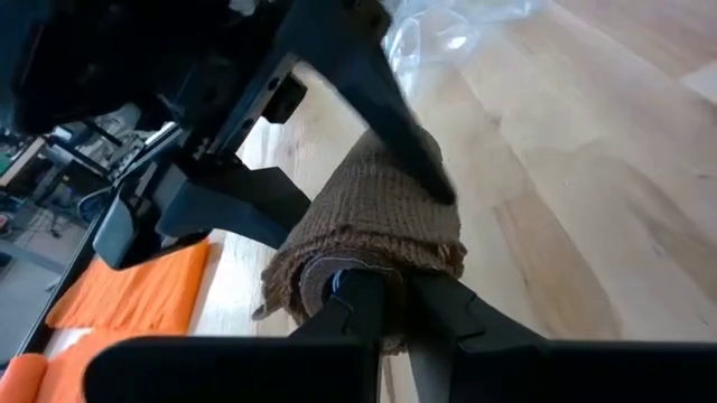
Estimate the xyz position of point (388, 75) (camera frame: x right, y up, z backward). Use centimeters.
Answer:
(0.9, 4.2, -11.9)

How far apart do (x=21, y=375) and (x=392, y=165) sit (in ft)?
1.65

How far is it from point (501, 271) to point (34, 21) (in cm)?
19.7

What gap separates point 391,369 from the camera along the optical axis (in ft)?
0.62

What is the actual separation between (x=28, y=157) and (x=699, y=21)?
4.22m

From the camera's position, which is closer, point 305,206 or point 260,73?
point 260,73

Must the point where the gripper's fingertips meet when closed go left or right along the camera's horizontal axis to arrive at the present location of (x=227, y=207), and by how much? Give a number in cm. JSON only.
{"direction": "left", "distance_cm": 6.2}

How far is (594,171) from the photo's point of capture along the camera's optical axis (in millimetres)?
190

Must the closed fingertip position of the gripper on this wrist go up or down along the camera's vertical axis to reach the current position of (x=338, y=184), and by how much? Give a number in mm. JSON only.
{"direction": "up", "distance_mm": 26}

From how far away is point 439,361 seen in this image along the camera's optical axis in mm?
70

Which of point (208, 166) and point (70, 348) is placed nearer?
point (208, 166)

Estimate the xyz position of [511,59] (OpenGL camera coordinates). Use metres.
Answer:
(0.116, 0.111, -0.278)

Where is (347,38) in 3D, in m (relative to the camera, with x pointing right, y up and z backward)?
(-0.004, 0.051, -0.110)

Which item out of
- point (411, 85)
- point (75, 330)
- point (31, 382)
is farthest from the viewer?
point (75, 330)

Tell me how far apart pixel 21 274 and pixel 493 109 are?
5.21 meters

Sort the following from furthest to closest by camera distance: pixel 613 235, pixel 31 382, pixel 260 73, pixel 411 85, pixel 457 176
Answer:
1. pixel 31 382
2. pixel 411 85
3. pixel 457 176
4. pixel 613 235
5. pixel 260 73

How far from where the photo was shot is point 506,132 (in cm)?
23.9

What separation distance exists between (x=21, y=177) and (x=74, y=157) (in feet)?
1.45

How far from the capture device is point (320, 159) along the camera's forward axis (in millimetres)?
349

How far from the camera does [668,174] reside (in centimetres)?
16.9

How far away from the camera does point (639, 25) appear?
22.8 centimetres

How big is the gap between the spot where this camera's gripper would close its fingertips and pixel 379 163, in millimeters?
36

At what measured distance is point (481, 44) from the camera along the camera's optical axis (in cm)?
31.2

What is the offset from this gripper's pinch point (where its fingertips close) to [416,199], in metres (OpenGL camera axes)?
(0.007, 0.020, -0.005)

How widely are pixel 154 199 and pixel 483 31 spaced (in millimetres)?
302

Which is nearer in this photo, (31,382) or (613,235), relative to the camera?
(613,235)

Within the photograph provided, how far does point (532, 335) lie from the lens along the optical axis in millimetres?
60
